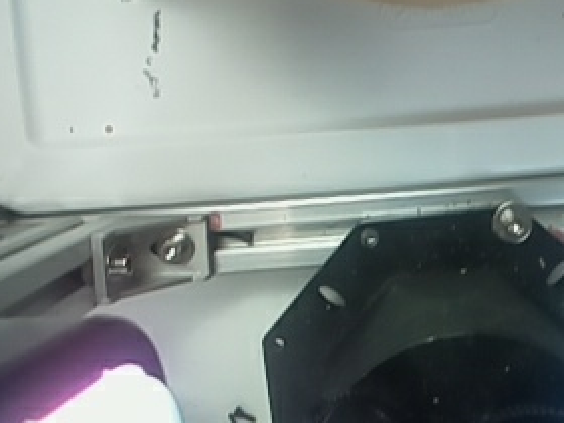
Estimate how far from the lens the spot at pixel <238, 162> is.
(A) 0.620 metres
(B) 0.297 metres
Answer: (B)
Estimate how far from the lens the spot at pixel <210, 301> is.
(A) 0.166 metres
(B) 0.317 metres
Answer: (B)
Estimate how far from the lens the spot at pixel <413, 31> is.
(A) 1.047 metres
(B) 0.532 metres
(C) 0.137 metres
(D) 0.270 metres
Answer: (D)
Estimate how far from the lens the spot at pixel <69, 29> is.
(A) 0.062 metres
(B) 0.301 metres
(C) 0.137 metres
Answer: (B)
